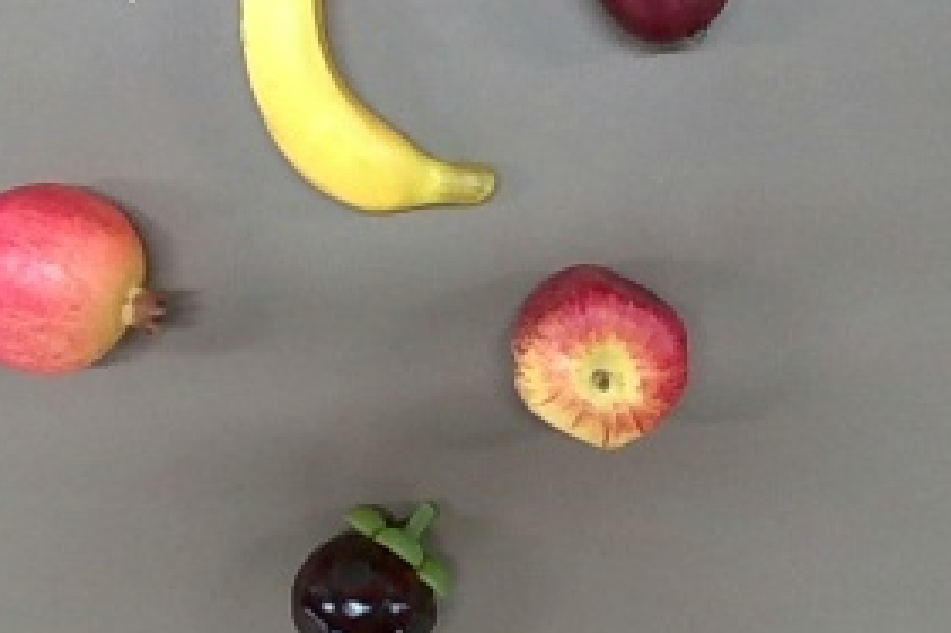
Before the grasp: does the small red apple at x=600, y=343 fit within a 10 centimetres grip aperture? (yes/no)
Yes

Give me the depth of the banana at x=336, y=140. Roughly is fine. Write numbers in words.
Fifty-three centimetres

